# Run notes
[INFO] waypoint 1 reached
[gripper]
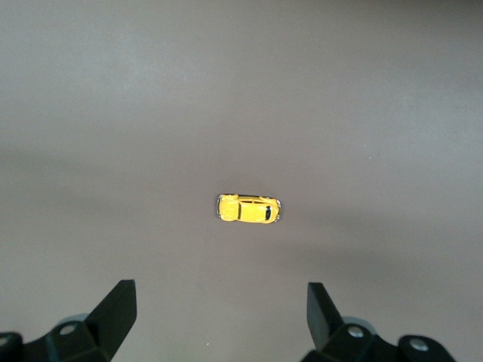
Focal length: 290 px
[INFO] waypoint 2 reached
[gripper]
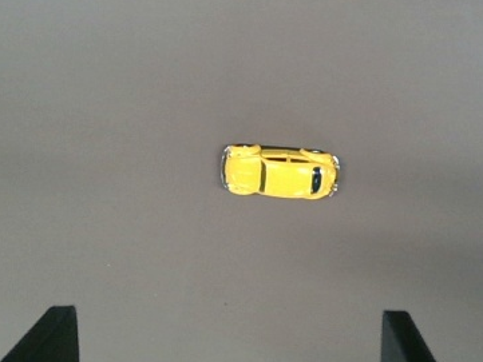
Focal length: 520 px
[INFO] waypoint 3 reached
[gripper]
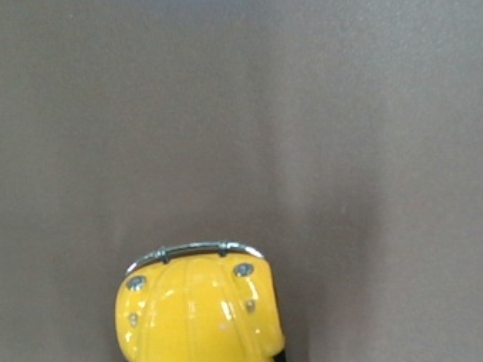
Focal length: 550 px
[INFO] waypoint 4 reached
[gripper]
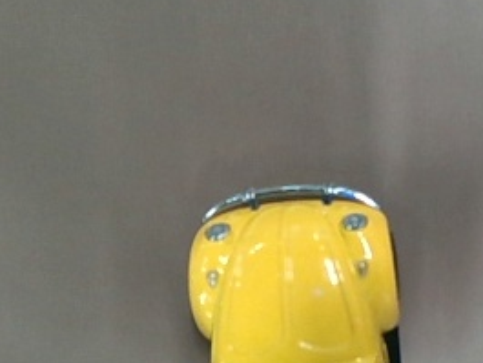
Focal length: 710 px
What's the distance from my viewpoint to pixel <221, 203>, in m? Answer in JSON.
{"estimate_m": 0.174}

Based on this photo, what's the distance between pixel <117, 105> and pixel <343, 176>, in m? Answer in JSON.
{"estimate_m": 0.058}

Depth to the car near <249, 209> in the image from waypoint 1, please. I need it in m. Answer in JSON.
{"estimate_m": 0.501}

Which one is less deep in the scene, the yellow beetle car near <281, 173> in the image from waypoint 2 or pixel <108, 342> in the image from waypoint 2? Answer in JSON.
{"estimate": "yellow beetle car near <281, 173> in the image from waypoint 2"}

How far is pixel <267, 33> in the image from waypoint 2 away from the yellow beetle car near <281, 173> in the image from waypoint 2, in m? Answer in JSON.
{"estimate_m": 0.130}

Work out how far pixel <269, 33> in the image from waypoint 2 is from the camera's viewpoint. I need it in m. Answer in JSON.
{"estimate_m": 0.472}

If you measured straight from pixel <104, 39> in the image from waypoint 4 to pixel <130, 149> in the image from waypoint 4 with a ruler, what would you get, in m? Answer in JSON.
{"estimate_m": 0.027}

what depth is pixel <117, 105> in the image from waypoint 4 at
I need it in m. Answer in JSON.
{"estimate_m": 0.178}

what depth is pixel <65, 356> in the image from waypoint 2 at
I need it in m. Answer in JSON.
{"estimate_m": 0.152}

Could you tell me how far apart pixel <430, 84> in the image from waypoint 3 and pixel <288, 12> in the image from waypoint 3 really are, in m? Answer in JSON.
{"estimate_m": 0.046}

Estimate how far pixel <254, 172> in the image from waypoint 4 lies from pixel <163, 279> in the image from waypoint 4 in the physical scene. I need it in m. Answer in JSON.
{"estimate_m": 0.036}

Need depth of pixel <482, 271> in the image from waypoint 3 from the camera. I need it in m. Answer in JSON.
{"estimate_m": 0.161}

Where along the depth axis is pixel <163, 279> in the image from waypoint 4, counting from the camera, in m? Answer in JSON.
{"estimate_m": 0.180}

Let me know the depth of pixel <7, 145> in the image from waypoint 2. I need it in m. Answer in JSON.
{"estimate_m": 0.525}

